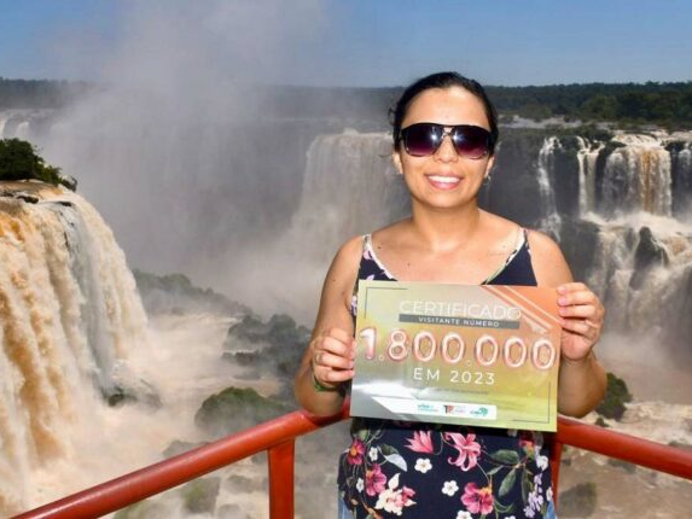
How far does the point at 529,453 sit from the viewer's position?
1.79 metres

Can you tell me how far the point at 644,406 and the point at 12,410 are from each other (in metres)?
11.7

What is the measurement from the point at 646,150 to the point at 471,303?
21.5 metres

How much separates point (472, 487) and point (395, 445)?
0.20m

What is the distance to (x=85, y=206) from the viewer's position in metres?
13.4

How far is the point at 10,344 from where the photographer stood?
8.89m

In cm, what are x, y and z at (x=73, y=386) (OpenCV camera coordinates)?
(-379, 177, 1035)

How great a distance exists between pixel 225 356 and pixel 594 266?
36.1 ft

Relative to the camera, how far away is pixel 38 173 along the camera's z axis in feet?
47.5

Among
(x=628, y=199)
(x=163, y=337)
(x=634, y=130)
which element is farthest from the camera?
(x=634, y=130)

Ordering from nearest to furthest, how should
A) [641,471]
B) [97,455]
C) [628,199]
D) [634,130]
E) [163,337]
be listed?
1. [97,455]
2. [641,471]
3. [163,337]
4. [628,199]
5. [634,130]

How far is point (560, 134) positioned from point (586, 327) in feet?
84.4

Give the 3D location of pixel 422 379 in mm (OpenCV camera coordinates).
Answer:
(168, 266, 1678)

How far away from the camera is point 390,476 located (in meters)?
1.77

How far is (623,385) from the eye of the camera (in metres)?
15.1

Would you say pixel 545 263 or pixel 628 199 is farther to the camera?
pixel 628 199

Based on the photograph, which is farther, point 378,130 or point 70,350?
point 378,130

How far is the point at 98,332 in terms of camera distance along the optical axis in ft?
41.7

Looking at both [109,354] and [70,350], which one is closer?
[70,350]

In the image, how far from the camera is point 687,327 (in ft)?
63.8

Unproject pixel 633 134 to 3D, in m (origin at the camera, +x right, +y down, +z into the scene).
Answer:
(9.51, -4.14, 25.29)

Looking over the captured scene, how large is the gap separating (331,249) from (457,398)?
25.1 metres

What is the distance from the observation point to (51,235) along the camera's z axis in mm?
10747
